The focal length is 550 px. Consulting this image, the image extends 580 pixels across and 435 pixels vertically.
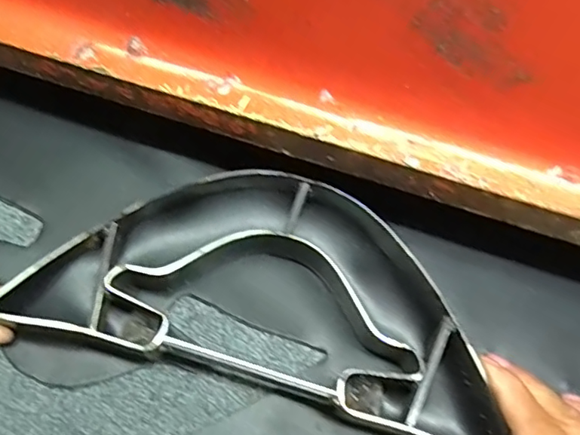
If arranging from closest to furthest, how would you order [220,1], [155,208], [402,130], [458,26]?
1. [458,26]
2. [220,1]
3. [402,130]
4. [155,208]

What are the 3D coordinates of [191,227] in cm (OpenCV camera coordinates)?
(-5.9, 0.6, 32.5)

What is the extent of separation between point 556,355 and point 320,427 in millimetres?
139

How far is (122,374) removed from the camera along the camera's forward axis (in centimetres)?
29.6

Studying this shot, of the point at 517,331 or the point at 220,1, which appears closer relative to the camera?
the point at 220,1

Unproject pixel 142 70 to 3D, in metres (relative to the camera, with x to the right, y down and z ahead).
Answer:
(-0.080, -0.080, 0.299)

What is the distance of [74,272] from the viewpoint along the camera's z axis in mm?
305

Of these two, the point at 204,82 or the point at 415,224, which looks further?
the point at 415,224

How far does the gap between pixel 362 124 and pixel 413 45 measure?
0.053 m

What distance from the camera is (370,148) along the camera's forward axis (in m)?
0.290

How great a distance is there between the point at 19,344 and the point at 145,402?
77 mm

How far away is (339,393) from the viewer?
0.881 ft

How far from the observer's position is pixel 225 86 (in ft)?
0.977

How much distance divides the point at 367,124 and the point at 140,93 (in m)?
0.125

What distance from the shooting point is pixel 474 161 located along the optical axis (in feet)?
0.943

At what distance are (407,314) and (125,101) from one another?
201mm

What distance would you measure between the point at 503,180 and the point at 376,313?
9.4 centimetres

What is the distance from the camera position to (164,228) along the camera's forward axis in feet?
1.057

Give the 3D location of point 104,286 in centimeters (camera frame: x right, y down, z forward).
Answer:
(-9.7, 3.6, 28.2)

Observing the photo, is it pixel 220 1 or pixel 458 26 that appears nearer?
pixel 458 26

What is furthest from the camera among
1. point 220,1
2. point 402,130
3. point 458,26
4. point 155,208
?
point 155,208

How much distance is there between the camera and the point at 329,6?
0.246 meters

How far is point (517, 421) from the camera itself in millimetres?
255
